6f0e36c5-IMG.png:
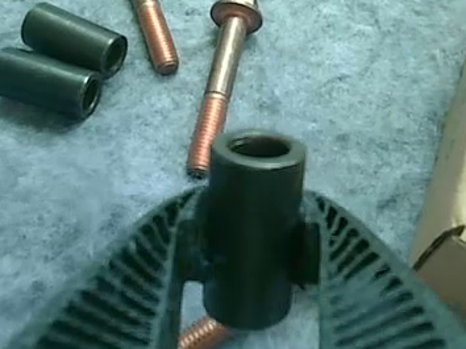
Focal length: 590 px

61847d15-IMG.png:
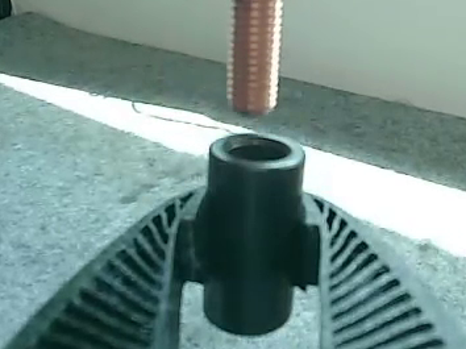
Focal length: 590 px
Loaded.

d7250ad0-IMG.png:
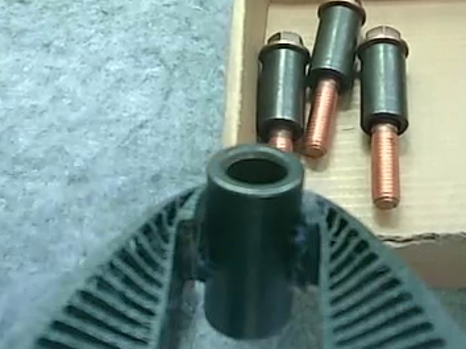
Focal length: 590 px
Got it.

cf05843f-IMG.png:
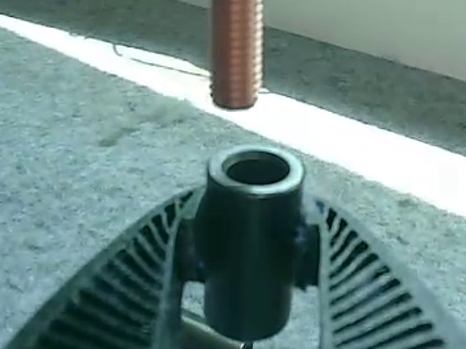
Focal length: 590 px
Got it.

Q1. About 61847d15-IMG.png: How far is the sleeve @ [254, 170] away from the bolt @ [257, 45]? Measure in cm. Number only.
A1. 2.4

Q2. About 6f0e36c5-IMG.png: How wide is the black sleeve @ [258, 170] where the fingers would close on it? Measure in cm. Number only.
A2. 1.9

